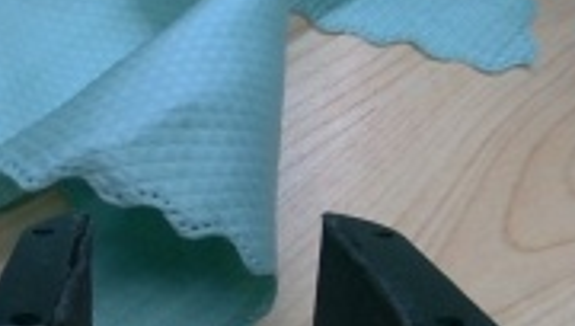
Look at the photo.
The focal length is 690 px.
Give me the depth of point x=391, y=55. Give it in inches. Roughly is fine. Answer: 7 in
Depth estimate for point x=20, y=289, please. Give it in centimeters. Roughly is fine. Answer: 8 cm
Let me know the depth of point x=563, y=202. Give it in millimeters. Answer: 170 mm
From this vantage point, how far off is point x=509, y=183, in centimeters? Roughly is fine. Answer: 17 cm
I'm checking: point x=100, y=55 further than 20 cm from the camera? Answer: no
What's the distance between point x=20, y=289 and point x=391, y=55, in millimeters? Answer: 130 mm
